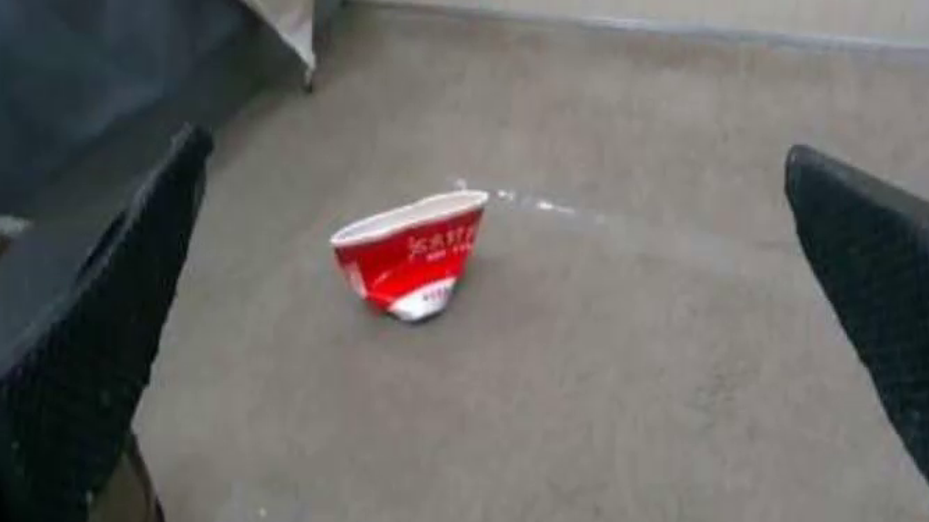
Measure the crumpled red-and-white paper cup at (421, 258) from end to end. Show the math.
Physical size ≈ 13.3 cm
Edges: (349, 283), (474, 241)
Size in the image = √((474 − 349)² + (283 − 241)²) = 132 px
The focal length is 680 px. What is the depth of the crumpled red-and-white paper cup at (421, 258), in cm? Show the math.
Distance from the camera = focal length × physical size ÷ size in the image = 680 × 13.3 ÷ 132 = 68.5 cm
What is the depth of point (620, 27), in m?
1.125
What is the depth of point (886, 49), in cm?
98.4
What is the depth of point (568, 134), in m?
0.910
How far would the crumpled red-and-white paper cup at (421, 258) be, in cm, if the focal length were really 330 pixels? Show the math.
Distance from the camera = focal length × physical size ÷ size in the image = 330 × 13.3 ÷ 132 = 33.2 cm
